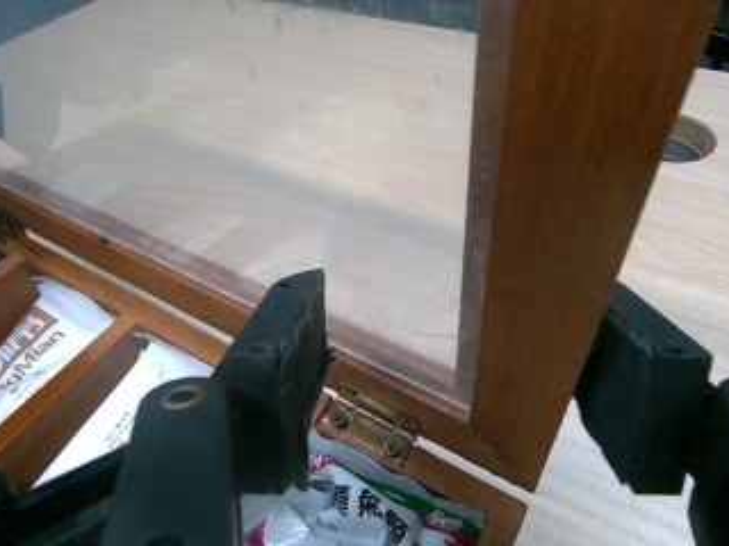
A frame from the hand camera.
1. Estimate how far from the lens pixel column 406, row 442 is.
(A) 0.074 m
(B) 0.122 m
B
2. Please report the distance between the lens and pixel column 684, row 292.
(A) 0.813 m
(B) 0.199 m
(C) 0.402 m
(D) 1.641 m
B
3. In this picture, how far from the camera is pixel column 424, row 422?
(A) 0.520 m
(B) 0.250 m
(C) 0.121 m
(D) 0.058 m
C
4. what is distance of pixel column 639, row 331 to the camera
(A) 0.149 m
(B) 0.103 m
(C) 0.071 m
(D) 0.216 m
C
